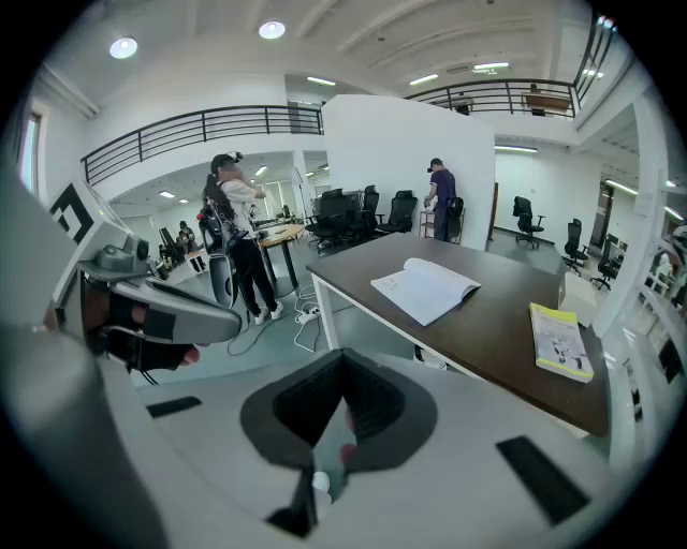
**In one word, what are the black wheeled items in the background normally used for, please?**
Sitting

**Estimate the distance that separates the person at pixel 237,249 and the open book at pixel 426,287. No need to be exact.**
They're about 5 feet apart.

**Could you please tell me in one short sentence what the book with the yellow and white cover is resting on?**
The book is on the dark brown table.

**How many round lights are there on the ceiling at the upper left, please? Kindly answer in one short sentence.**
There are two round lights on the ceiling.

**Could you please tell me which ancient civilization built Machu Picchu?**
The Inca

